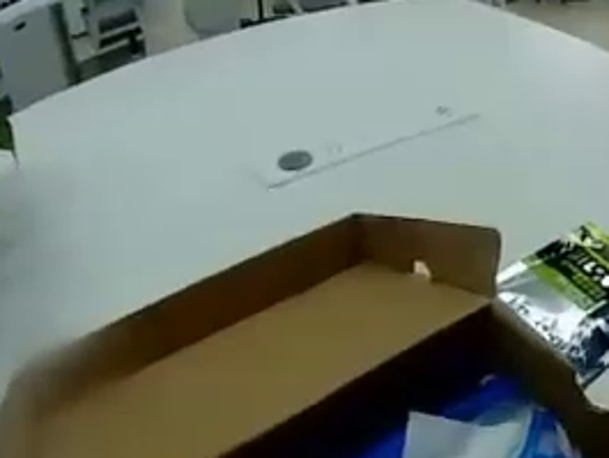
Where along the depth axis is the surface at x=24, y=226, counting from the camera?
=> Its depth is about 0.540 m.
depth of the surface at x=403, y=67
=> Estimated at 0.729 m.
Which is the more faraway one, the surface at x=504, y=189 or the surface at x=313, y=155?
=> That's the surface at x=313, y=155.
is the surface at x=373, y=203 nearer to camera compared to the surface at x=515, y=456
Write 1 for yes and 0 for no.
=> 0
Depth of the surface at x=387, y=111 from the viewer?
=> Looks like 0.619 m.
